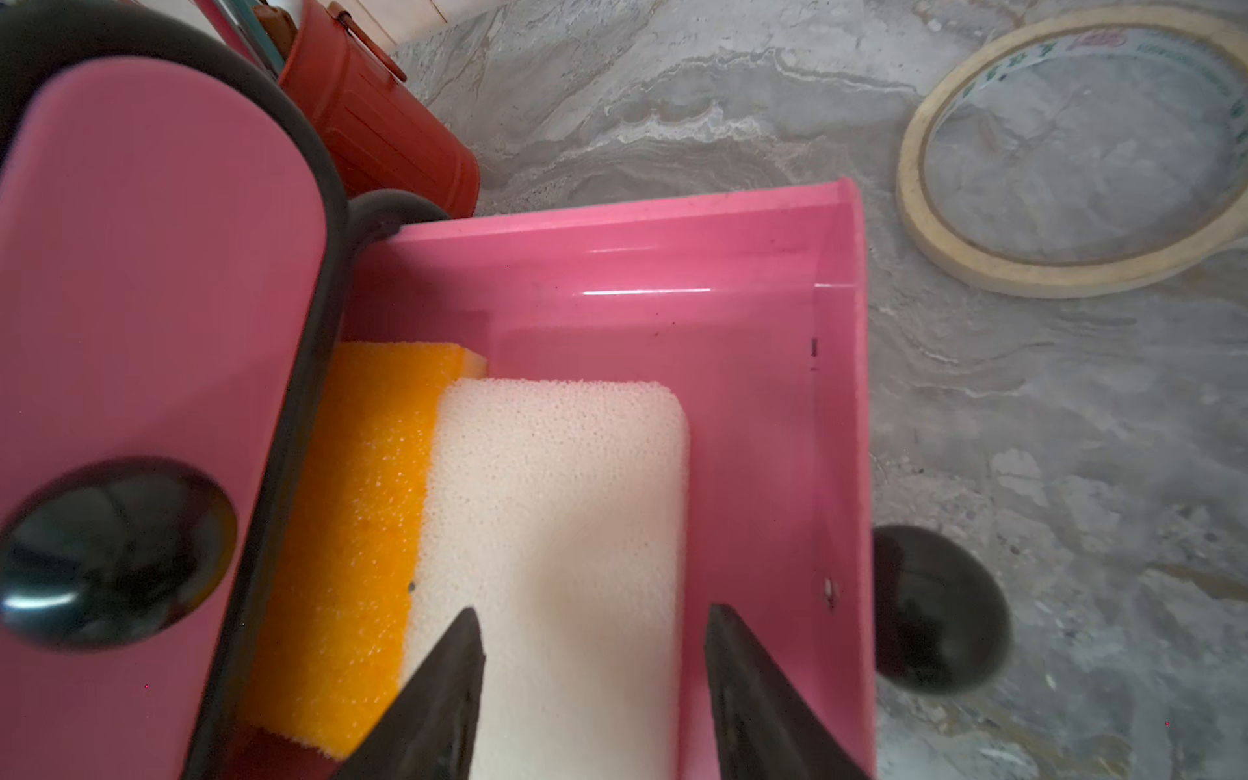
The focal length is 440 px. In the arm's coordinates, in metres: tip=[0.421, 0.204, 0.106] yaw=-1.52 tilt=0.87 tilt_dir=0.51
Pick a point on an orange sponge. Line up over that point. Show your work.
Orange sponge: at (363, 525)
Where the gripper would land: (617, 626)
Gap right in the picture ~ -0.078 m
Gap up in the picture ~ 0.020 m
Picture right, in the arm's axes = (cos(yaw), sin(yaw)) = (cos(-1.52), sin(-1.52)) = (0.051, -0.999)
Picture up, in the arm's axes = (-sin(yaw), cos(yaw)) = (0.999, 0.051)
Move = gap right * picture right + gap up * picture up = -0.078 * (0.051, -0.999) + 0.020 * (0.999, 0.051) = (0.016, 0.079) m
Goal = tip + move = (0.421, 0.204) + (0.016, 0.079) = (0.437, 0.283) m
Distance to move = sqrt(0.016**2 + 0.079**2) = 0.081 m
Lined up before moving (within 0.02 m)? 0.081 >= 0.02, so no
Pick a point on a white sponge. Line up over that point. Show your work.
White sponge: at (553, 513)
Where the gripper would land: (617, 626)
Gap right in the picture ~ -0.014 m
Gap up in the picture ~ 0.024 m
Picture right, in the arm's axes = (cos(yaw), sin(yaw)) = (cos(-1.52), sin(-1.52)) = (0.051, -0.999)
Picture up, in the arm's axes = (-sin(yaw), cos(yaw)) = (0.999, 0.051)
Move = gap right * picture right + gap up * picture up = -0.014 * (0.051, -0.999) + 0.024 * (0.999, 0.051) = (0.023, 0.015) m
Goal = tip + move = (0.421, 0.204) + (0.023, 0.015) = (0.444, 0.219) m
Distance to move = sqrt(0.023**2 + 0.015**2) = 0.027 m
Lined up before moving (within 0.02 m)? 0.027 >= 0.02, so no
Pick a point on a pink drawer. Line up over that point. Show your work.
Pink drawer: at (675, 270)
Where the gripper would land: (617, 626)
Gap right in the picture ~ 0.016 m
Gap up in the picture ~ 0.088 m
Picture right, in the arm's axes = (cos(yaw), sin(yaw)) = (cos(-1.52), sin(-1.52)) = (0.051, -0.999)
Picture up, in the arm's axes = (-sin(yaw), cos(yaw)) = (0.999, 0.051)
Move = gap right * picture right + gap up * picture up = 0.016 * (0.051, -0.999) + 0.088 * (0.999, 0.051) = (0.089, -0.011) m
Goal = tip + move = (0.421, 0.204) + (0.089, -0.011) = (0.510, 0.193) m
Distance to move = sqrt(0.089**2 + (-0.011)**2) = 0.090 m
Lined up before moving (within 0.02 m)? 0.090 >= 0.02, so no
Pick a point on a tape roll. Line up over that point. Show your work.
Tape roll: at (1081, 147)
Where the gripper would land: (617, 626)
Gap right in the picture ~ 0.136 m
Gap up in the picture ~ 0.135 m
Picture right, in the arm's axes = (cos(yaw), sin(yaw)) = (cos(-1.52), sin(-1.52)) = (0.051, -0.999)
Picture up, in the arm's axes = (-sin(yaw), cos(yaw)) = (0.999, 0.051)
Move = gap right * picture right + gap up * picture up = 0.136 * (0.051, -0.999) + 0.135 * (0.999, 0.051) = (0.142, -0.129) m
Goal = tip + move = (0.421, 0.204) + (0.142, -0.129) = (0.563, 0.075) m
Distance to move = sqrt(0.142**2 + (-0.129)**2) = 0.192 m
Lined up before moving (within 0.02 m)? 0.192 >= 0.02, so no
